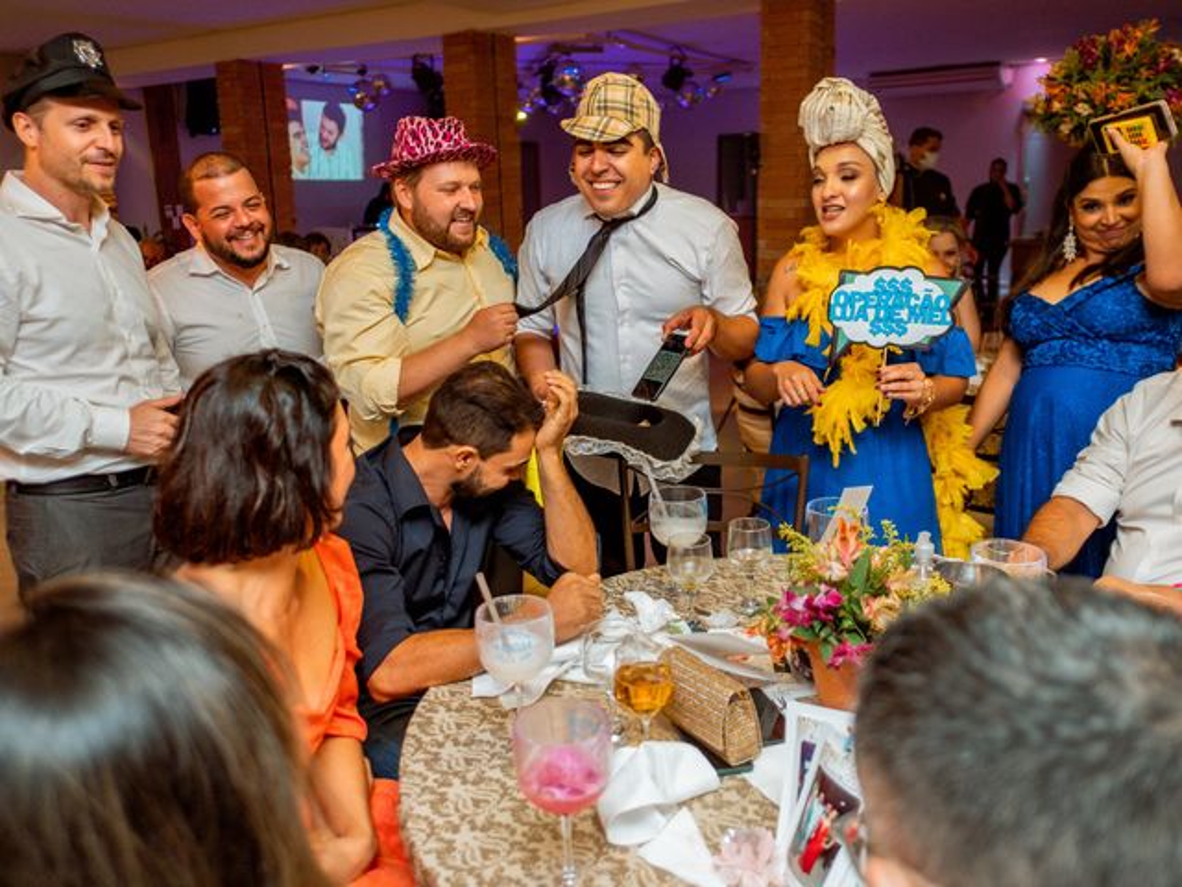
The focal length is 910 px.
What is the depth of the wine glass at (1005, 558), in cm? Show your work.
Endpoints: (970, 550), (1048, 563)
Physical size ~ 12.9 cm
Apparent size = sqrt((1048 - 970)**2 + (563 - 550)**2) = 79 px
Distance = focal length * physical size / apparent size = 910 * 12.9 / 79 = 148.6 cm
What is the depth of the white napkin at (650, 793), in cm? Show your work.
Endpoints: (603, 788), (718, 787)
Physical size ~ 14.7 cm
Apparent size = sqrt((718 - 603)**2 + (788 - 787)**2) = 115 px
Distance = focal length * physical size / apparent size = 910 * 14.7 / 115 = 116.3 cm
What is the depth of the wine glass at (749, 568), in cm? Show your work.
Endpoints: (749, 516), (749, 615)
Physical size ~ 19.9 cm
Apparent size = 615 - 516 = 99 px
Distance = focal length * physical size / apparent size = 910 * 19.9 / 99 = 182.9 cm
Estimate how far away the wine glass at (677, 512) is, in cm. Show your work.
Endpoints: (677, 484), (677, 549)
Physical size ~ 12.8 cm
Apparent size = 549 - 484 = 65 px
Distance = focal length * physical size / apparent size = 910 * 12.8 / 65 = 179.2 cm
